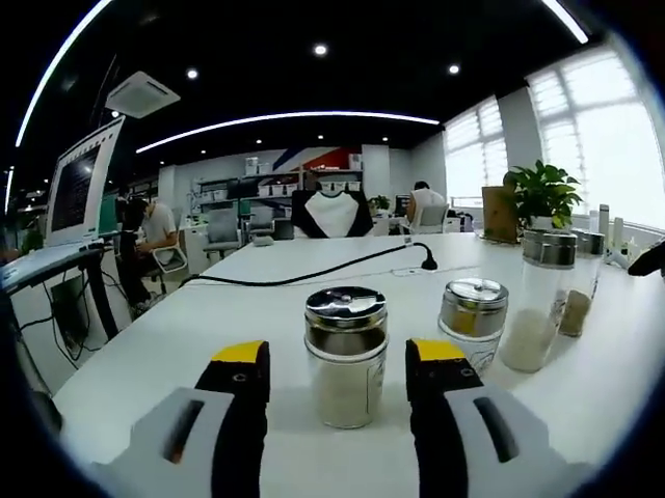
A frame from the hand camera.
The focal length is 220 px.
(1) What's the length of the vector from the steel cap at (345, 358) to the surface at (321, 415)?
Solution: 6.0 cm
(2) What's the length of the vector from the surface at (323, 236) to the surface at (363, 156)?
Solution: 429.9 cm
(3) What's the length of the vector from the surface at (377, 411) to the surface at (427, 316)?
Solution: 16.6 cm
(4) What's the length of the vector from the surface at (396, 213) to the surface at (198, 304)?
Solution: 308.0 cm
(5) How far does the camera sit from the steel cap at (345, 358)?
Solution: 9.2 cm
